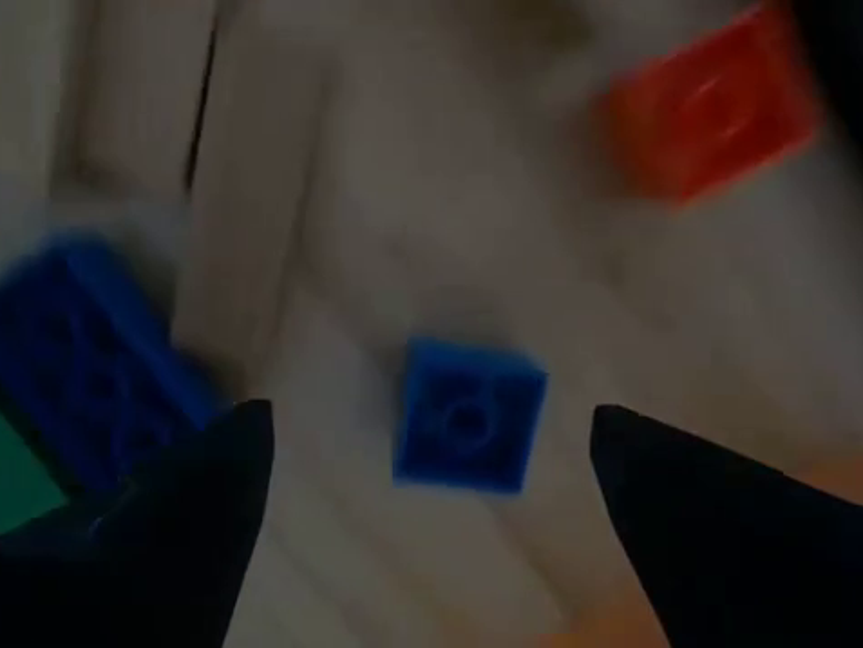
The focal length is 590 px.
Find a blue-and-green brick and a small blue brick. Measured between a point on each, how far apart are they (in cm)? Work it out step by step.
Blue-and-green brick: at (37, 395), depth ≈ 13.1 cm
Small blue brick: at (469, 413), depth ≈ 13.9 cm
Offset in the image plane ≈ 9.8 cm
Depth offset = 13.9 - 13.1 = 0.8 cm
Total distance = √(offset in the image plane² + depth offset²) = √(9.8² + 0.8²) = 9.8 cm
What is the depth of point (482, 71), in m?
0.143
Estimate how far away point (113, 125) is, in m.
0.130
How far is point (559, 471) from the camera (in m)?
0.167
